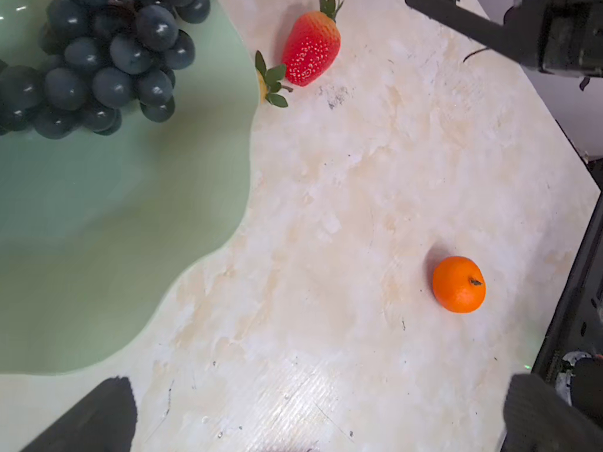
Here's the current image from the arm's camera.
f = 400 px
(1) If the photo were rotated 90 degrees clockwise, would the red-yellow strawberry located at 312,47 appear above or below the orange-coloured fruit located at 457,278?
Solution: Above.
(2) Reading the picture as a north-up map, is the orange-coloured fruit located at 457,278 further north than the red-yellow strawberry located at 312,47?
Solution: No.
(3) A speaker who always confuses left and right asks for 'the left one' of the red-yellow strawberry located at 312,47 and the orange-coloured fruit located at 457,278 in this picture. Which do they actually want, the orange-coloured fruit located at 457,278 or the red-yellow strawberry located at 312,47?
Solution: The orange-coloured fruit.
